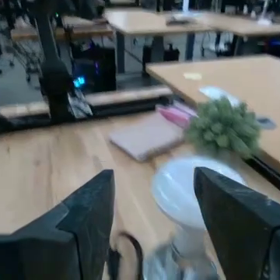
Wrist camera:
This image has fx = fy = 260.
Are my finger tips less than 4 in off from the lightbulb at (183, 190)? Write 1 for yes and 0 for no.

0

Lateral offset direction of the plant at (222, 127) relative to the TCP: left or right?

right

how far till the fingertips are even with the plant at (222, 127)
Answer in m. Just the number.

0.344

